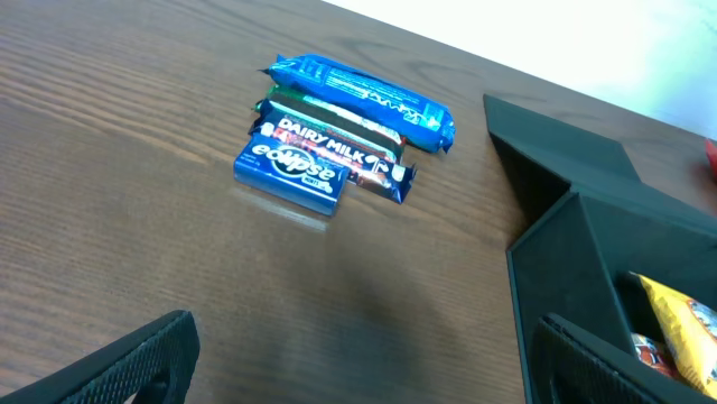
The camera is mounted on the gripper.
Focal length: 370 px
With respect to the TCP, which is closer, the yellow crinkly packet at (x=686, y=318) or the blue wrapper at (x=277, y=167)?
The blue wrapper
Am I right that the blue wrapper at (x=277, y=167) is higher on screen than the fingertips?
Yes
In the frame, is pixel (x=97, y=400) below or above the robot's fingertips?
Below
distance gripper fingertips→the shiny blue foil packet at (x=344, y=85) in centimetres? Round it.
27 cm
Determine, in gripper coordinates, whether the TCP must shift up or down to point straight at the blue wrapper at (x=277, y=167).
Down
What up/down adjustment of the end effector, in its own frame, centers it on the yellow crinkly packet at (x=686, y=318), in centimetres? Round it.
Down 10 cm
